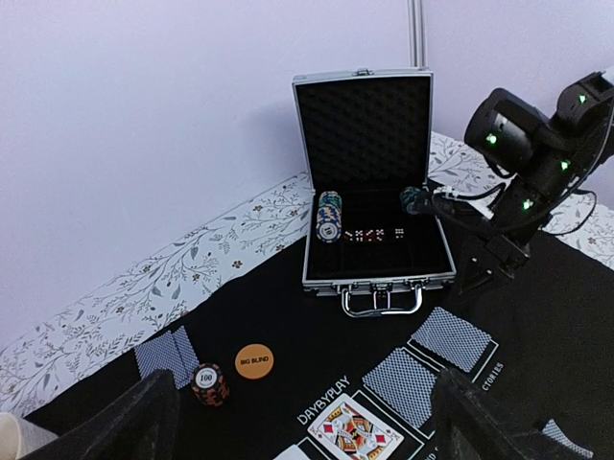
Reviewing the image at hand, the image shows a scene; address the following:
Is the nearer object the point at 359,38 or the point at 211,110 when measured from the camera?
the point at 211,110

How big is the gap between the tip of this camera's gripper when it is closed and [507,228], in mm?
277

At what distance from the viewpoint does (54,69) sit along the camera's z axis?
1.072ft

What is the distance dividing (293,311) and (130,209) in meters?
0.319

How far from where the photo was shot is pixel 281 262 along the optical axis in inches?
19.49

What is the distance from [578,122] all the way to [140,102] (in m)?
0.549

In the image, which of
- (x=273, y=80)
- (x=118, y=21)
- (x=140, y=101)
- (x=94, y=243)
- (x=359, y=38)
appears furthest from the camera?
(x=359, y=38)

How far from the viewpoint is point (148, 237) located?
0.539m

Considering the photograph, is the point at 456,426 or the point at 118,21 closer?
the point at 456,426

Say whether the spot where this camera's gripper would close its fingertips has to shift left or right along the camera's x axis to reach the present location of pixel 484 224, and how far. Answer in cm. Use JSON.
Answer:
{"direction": "right", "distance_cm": 17.8}

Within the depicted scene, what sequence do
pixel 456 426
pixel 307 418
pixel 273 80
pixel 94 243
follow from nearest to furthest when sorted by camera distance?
pixel 456 426 → pixel 307 418 → pixel 94 243 → pixel 273 80

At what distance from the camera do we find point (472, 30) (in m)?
0.593

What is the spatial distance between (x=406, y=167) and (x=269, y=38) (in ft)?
1.085

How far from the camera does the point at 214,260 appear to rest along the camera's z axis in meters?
0.524

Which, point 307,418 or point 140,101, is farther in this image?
point 140,101

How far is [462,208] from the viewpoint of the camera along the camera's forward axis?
31.3 centimetres

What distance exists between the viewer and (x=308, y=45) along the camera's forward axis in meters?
0.568

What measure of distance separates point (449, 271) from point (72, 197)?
0.562 m

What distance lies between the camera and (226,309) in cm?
43.7

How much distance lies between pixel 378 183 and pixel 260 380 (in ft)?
1.218

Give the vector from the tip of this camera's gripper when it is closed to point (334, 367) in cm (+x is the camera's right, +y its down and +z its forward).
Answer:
(3.5, 11.1, 25.9)

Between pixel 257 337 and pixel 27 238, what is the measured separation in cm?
39.9

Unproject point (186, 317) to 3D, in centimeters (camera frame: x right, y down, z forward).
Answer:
(-16.7, 13.1, 43.5)

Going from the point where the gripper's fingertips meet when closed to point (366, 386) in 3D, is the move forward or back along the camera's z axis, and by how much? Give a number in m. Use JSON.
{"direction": "forward", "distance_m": 0.232}

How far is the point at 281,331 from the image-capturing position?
40.1cm

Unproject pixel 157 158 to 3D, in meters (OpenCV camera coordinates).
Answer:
(-0.239, -0.111, 0.493)

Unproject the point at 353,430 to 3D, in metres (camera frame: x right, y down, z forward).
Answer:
(0.050, 0.207, 0.284)
